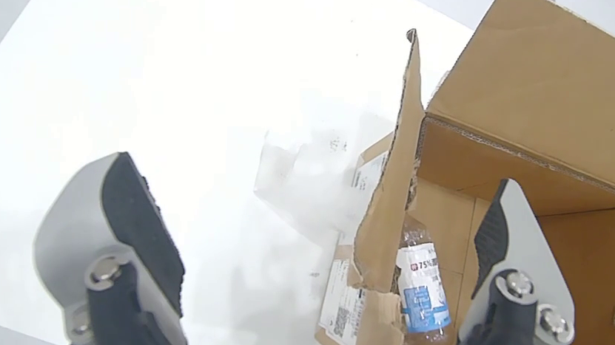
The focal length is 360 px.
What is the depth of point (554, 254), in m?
0.473
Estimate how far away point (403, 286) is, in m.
0.390
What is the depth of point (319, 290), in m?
0.422
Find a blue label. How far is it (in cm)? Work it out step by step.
Location: (422, 317)
Edges: (419, 286), (429, 331)
Size in the image = sqrt((429 - 419)^2 + (331 - 286)^2) = 46 px
Actual size: about 4.9 cm
Distance from the camera = focal length * actual size / size in the image = 360 * 4.9 / 46 = 38.3 cm
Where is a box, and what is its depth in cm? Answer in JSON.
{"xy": [544, 100], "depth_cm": 30.8}
